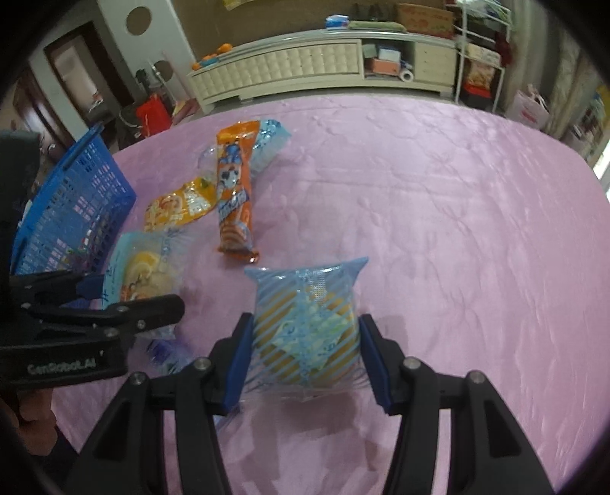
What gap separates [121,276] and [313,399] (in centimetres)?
14.8

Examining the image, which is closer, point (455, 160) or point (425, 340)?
point (425, 340)

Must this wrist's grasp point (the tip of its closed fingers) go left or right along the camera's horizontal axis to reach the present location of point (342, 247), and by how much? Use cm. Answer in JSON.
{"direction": "right", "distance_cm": 2.6}

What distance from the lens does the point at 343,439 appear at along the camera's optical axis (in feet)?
0.353

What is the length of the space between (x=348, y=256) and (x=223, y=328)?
10.4 centimetres

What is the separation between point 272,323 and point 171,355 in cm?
9.9

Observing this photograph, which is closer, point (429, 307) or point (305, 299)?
point (305, 299)

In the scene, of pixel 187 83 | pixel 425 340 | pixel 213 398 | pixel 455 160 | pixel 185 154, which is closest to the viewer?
pixel 213 398

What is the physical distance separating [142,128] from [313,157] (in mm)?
1897

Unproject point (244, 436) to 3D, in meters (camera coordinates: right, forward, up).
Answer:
(-0.041, 0.116, -0.116)

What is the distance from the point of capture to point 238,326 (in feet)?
0.330

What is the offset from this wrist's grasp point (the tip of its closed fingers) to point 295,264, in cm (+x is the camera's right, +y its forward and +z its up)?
(-0.9, 4.0, 3.2)

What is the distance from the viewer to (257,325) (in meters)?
0.107

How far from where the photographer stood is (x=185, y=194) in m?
0.226

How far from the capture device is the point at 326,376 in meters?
0.094

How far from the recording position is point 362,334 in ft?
0.324

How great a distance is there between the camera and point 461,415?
0.051 m

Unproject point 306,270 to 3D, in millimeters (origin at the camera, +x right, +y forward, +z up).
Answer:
(0, 117, -6)

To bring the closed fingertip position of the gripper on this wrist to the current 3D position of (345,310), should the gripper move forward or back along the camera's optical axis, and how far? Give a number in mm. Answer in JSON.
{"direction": "back", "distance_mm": 26}

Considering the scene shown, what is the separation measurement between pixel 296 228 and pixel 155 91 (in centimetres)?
205.5

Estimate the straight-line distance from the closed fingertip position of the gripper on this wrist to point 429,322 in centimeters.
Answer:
7.9

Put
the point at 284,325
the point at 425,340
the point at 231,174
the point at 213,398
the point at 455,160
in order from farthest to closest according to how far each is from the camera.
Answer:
the point at 455,160
the point at 231,174
the point at 425,340
the point at 284,325
the point at 213,398

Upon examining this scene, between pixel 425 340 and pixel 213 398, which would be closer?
pixel 213 398

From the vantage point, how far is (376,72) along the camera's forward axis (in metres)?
1.008

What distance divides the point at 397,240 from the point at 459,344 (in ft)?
0.286

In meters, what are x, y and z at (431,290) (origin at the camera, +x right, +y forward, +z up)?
(0.084, 0.141, -0.022)

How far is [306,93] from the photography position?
3.880 feet
